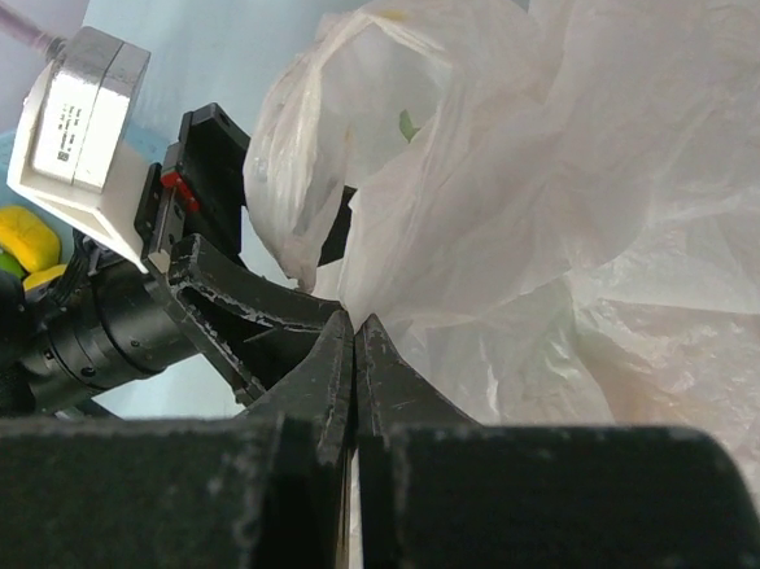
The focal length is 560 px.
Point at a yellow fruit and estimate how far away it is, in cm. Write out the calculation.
Pixel: (22, 232)
Edges: (10, 254), (40, 222)
Size in pixels = √((40 - 10)² + (254 - 222)²) = 44 px
Physical size ≈ 4.7 cm
Depth = focal length × physical size / size in pixels = 560 × 4.7 / 44 = 59.8 cm
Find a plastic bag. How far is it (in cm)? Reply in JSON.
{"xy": [690, 219], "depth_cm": 24.5}
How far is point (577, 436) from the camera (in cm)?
3.4
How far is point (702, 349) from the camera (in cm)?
25.8
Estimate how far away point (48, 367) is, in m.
0.230
